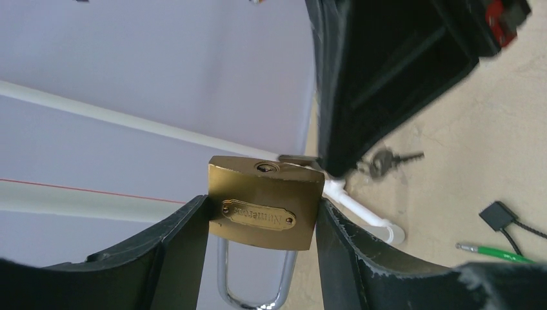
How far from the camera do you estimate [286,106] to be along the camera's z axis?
82.6cm

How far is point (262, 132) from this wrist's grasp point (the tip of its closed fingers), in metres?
0.64

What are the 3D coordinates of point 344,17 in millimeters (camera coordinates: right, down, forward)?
(26, -54, 106)

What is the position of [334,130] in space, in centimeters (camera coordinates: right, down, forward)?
(2.7, -1.3, 13.1)

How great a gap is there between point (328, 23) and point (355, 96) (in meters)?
0.03

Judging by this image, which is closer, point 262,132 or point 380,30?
point 380,30

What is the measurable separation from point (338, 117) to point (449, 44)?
53 mm

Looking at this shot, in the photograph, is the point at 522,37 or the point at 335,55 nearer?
the point at 335,55

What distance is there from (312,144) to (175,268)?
736mm

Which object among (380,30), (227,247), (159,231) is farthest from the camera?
(227,247)

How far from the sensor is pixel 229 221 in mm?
138

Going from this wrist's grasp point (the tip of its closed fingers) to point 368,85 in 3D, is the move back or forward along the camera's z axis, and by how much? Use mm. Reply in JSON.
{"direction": "back", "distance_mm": 25}

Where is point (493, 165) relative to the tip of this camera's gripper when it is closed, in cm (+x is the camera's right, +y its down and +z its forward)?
(33.9, -1.3, 27.4)

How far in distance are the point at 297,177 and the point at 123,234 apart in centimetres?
62.2

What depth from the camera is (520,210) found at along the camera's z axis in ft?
1.26

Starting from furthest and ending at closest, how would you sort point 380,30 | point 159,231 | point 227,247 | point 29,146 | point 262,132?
1. point 262,132
2. point 29,146
3. point 227,247
4. point 380,30
5. point 159,231

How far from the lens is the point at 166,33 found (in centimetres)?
63.9

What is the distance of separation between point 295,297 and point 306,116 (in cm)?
51.8

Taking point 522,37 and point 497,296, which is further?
point 522,37

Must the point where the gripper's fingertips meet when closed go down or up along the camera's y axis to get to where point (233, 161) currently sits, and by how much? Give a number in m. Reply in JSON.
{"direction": "up", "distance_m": 0.022}

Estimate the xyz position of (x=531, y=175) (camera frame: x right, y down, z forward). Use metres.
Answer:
(0.354, 0.025, 0.382)

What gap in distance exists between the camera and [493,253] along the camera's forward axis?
0.39 m

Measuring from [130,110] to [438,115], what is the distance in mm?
626

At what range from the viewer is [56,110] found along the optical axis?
1.727 feet

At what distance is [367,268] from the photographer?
62 mm

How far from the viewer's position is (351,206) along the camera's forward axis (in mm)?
604

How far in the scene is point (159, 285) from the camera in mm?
77
